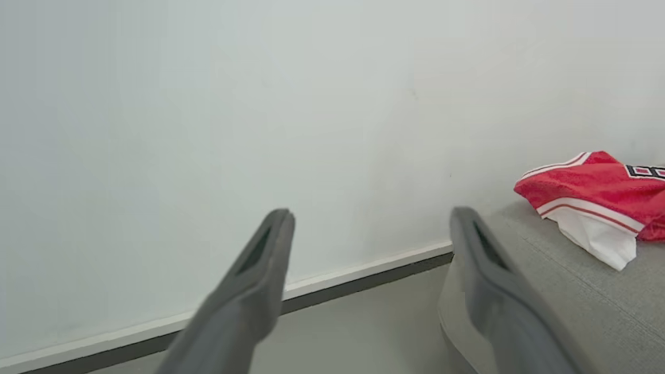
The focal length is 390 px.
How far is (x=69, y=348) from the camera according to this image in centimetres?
59.4

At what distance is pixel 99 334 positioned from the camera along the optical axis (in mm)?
616

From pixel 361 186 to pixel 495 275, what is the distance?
0.626 m

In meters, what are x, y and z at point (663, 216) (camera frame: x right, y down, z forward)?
(0.400, 0.036, 0.429)

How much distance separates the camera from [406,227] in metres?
0.815

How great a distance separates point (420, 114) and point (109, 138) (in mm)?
474

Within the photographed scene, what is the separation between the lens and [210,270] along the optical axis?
2.129 ft

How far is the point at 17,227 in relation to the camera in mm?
493

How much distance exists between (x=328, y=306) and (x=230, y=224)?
0.963 ft

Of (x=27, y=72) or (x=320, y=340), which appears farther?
(x=320, y=340)

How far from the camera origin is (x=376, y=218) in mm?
763

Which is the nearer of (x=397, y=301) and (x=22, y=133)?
(x=22, y=133)

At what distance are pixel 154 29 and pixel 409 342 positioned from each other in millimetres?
655

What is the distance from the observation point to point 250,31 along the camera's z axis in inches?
19.66

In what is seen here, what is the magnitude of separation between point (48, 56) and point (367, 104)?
41.1 cm

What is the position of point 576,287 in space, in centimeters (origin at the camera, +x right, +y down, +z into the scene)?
(28.9, 12.0, 43.3)

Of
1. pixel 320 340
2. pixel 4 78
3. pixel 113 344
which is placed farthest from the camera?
pixel 320 340

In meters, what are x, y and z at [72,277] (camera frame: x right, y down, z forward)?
(-0.359, 0.126, 0.555)

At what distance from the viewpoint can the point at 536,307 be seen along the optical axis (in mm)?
68

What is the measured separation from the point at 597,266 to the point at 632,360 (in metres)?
0.107

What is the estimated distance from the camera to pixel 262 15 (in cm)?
49.6

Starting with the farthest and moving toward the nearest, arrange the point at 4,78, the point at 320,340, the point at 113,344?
the point at 320,340 > the point at 113,344 > the point at 4,78

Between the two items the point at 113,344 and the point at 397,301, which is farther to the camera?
the point at 397,301
